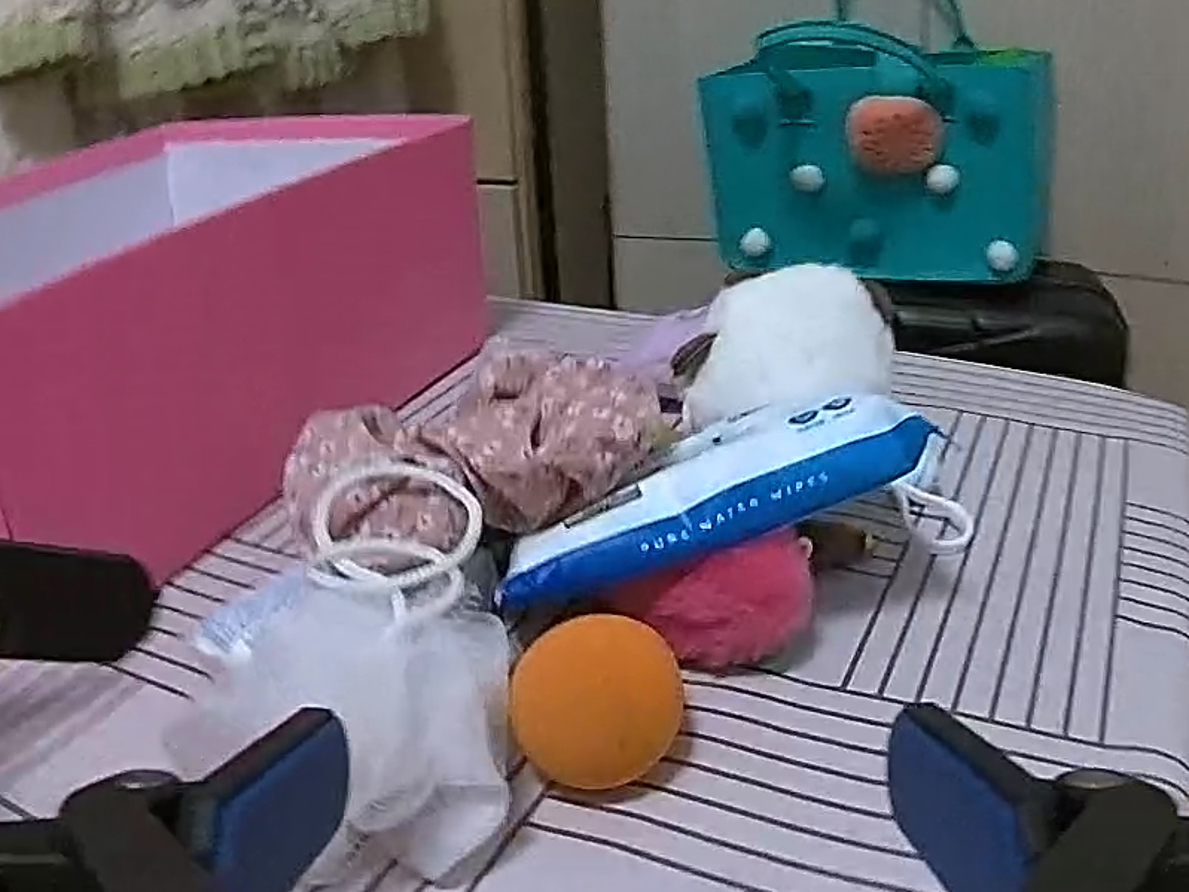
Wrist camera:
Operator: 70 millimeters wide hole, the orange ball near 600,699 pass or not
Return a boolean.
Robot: True
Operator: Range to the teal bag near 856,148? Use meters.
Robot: Close to 0.891 meters.
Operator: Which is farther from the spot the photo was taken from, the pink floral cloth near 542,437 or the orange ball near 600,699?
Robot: That would be the pink floral cloth.
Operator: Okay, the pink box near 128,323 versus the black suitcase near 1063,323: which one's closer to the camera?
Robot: The pink box is nearer the lens.
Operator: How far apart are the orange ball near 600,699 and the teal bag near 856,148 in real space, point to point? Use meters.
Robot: roughly 0.757 meters
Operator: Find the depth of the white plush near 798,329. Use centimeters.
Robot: 35.6 centimeters.
